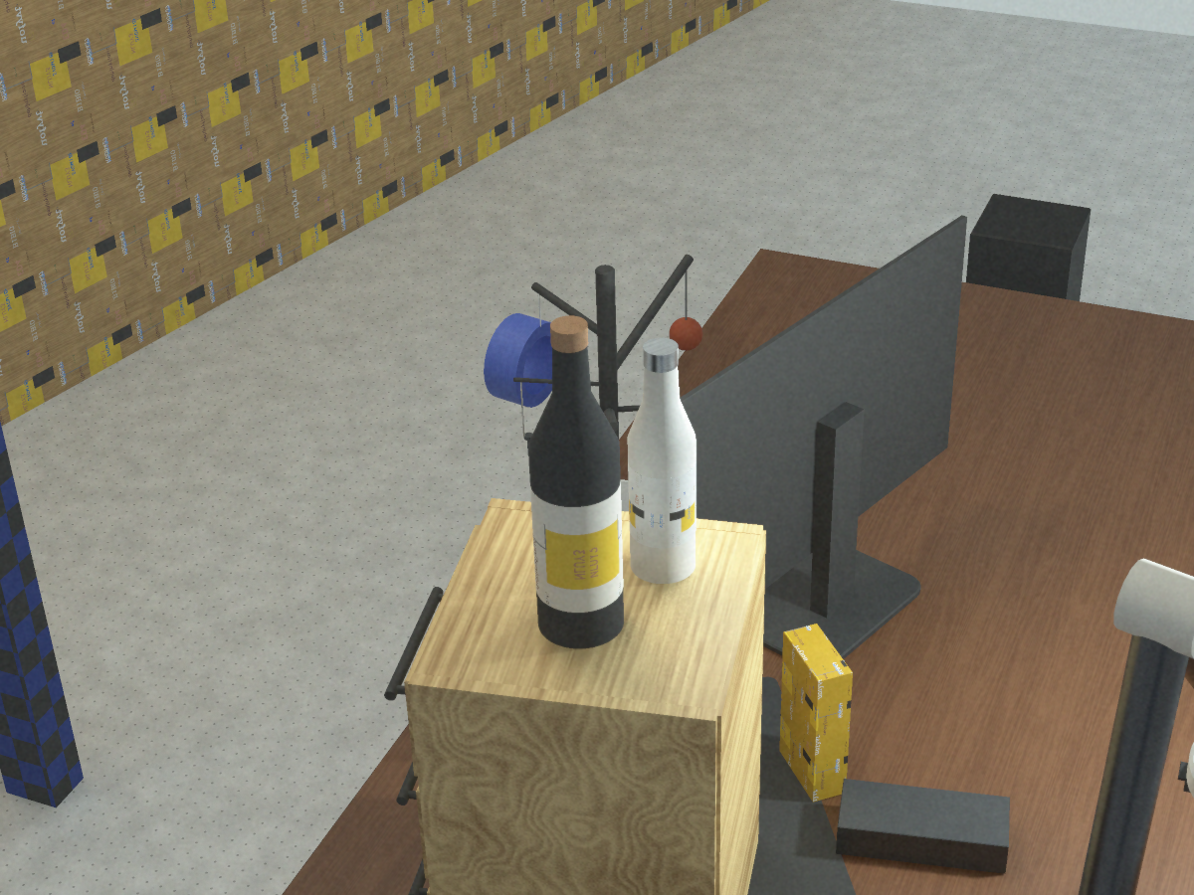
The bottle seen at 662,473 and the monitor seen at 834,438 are 0.55 meters apart.
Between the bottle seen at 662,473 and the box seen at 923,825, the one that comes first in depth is the bottle.
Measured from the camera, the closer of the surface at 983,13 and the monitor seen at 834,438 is the monitor seen at 834,438.
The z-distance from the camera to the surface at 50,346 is 4.29 meters.
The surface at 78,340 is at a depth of 4.35 meters.
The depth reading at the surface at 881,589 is 2.38 meters.
